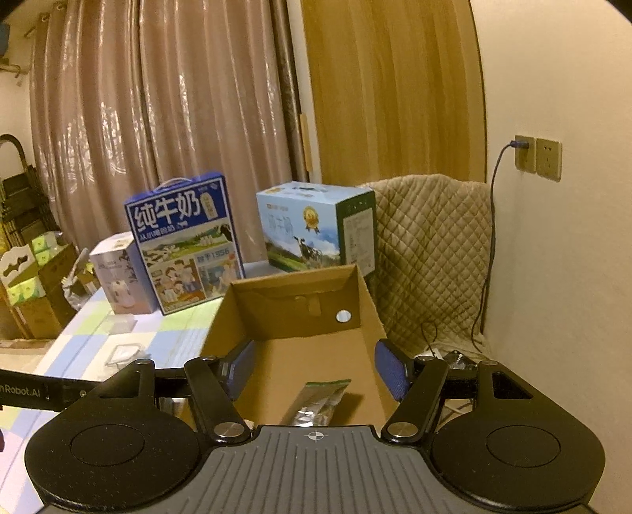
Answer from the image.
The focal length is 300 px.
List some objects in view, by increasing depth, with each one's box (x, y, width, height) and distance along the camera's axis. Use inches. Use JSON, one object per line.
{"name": "silver plastic packet", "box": [279, 379, 72, 48], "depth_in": 12.5}
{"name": "wall power socket", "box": [536, 138, 26, 44], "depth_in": 18.3}
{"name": "open cardboard box", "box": [202, 266, 195, 165], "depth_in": 20.0}
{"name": "wall power socket", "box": [514, 135, 22, 38], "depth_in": 21.8}
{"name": "blue milk carton box", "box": [125, 172, 119, 142], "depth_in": 22.7}
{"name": "white pink box", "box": [90, 232, 68, 82], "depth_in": 22.7}
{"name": "blue milk carton box", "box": [257, 181, 119, 96], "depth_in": 24.2}
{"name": "beige quilted chair cover", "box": [368, 174, 123, 186], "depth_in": 29.5}

